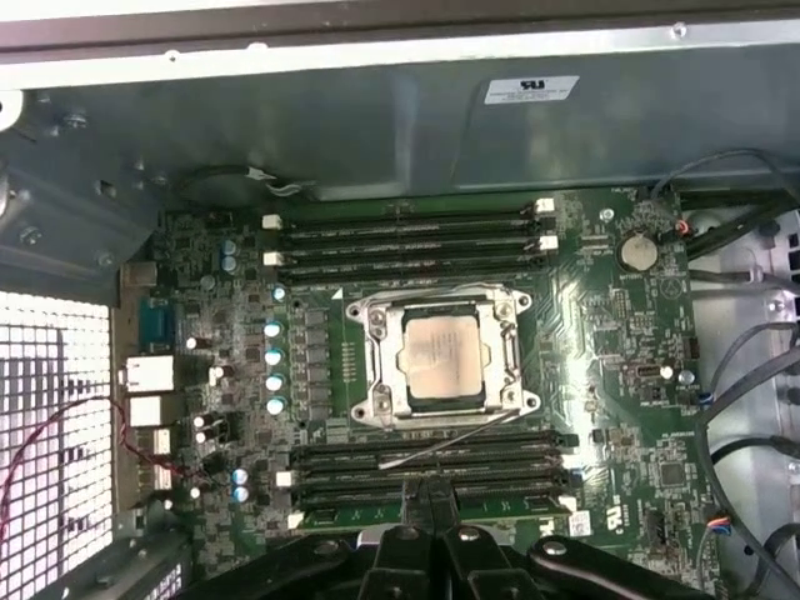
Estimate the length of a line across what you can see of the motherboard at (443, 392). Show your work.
Physical span ≈ 28.4 cm
Opposite edges: (185, 401), (699, 385)
Apparent span = √((699 − 185)² + (401 − 385)²) = 514 px
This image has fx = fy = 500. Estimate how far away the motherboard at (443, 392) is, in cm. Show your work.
Depth = focal length × physical span ÷ apparent span = 500 × 28.4 ÷ 514 = 27.6 cm
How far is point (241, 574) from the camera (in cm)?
9.6
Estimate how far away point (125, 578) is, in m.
0.22
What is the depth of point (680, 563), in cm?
26.5
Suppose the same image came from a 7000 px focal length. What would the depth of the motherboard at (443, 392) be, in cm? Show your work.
Depth = focal length × physical span ÷ apparent span = 7000 × 28.4 ÷ 514 = 386.8 cm
